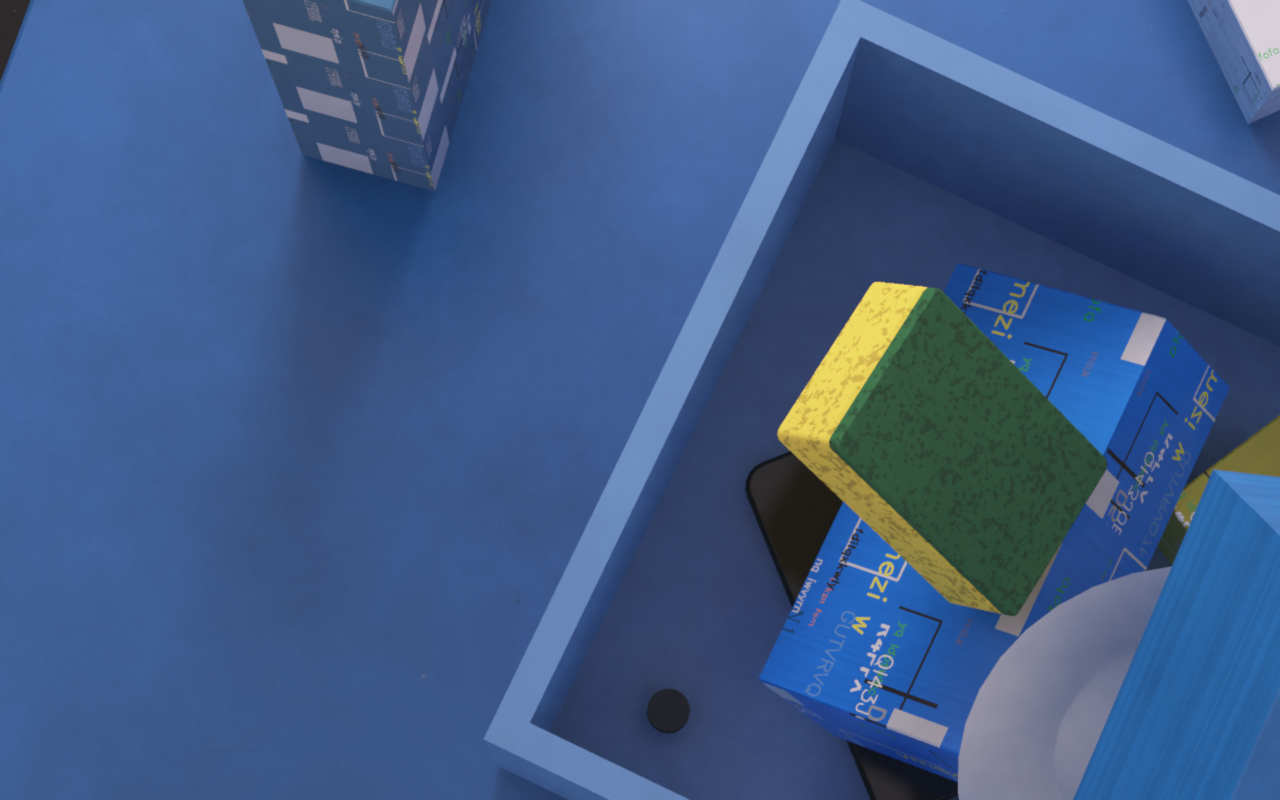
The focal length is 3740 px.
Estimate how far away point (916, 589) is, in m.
1.396
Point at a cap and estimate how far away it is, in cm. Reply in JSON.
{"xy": [668, 710], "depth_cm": 147.4}
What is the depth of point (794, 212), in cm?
148.2
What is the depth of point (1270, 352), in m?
1.511
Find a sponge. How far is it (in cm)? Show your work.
Location: (943, 447)
Opposite edges: (835, 341), (1055, 551)
Apparent size = sqrt((1055 - 835)^2 + (551 - 341)^2) = 304 px
Real size ≈ 11.3 cm
Distance from the camera = focal length * real size / apparent size = 3740 * 11.3 / 304 = 139.0 cm
